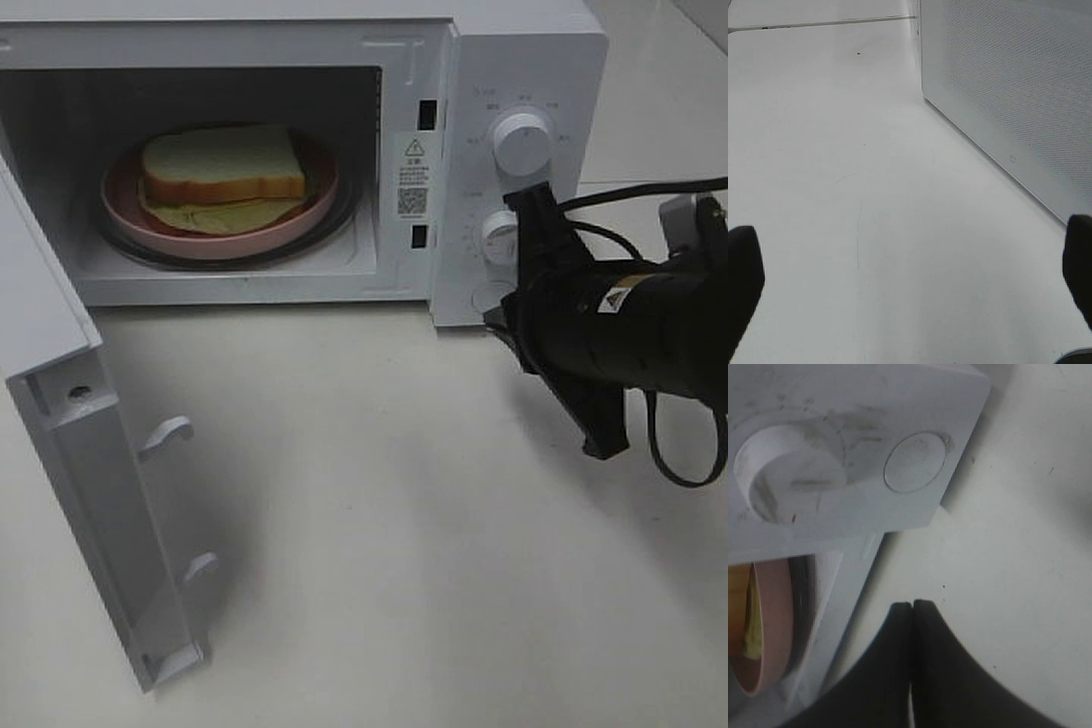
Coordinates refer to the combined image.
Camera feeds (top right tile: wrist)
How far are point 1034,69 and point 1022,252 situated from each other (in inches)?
7.00

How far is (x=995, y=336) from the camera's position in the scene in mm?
341

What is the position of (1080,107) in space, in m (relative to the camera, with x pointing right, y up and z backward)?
(0.137, 0.060, -0.307)

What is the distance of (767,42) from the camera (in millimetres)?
663

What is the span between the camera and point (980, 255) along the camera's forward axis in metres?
0.389

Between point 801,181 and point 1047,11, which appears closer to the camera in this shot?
point 1047,11

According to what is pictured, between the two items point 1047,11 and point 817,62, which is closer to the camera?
point 1047,11

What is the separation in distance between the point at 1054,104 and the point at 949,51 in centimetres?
15.4

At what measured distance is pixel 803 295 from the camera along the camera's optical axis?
1.229ft

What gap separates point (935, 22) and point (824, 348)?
1.154 feet

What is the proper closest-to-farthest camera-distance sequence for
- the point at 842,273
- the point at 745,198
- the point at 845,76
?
the point at 842,273
the point at 745,198
the point at 845,76

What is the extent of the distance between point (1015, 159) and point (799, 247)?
249 mm

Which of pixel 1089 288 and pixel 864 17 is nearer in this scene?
pixel 1089 288

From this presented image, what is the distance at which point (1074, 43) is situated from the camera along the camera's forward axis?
0.284 m

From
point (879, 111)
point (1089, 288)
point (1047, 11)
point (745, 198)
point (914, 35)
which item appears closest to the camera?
point (1089, 288)

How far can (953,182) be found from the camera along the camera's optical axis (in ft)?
1.469

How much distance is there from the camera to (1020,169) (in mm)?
426

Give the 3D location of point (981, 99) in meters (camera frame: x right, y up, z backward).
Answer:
(0.079, 0.091, -0.421)

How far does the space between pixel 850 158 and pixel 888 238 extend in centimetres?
12.8

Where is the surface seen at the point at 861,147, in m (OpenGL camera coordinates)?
(-0.063, 0.045, -0.494)

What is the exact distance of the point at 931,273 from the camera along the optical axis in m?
0.380

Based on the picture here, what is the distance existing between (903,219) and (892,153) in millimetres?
100

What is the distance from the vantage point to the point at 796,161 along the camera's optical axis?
484 millimetres
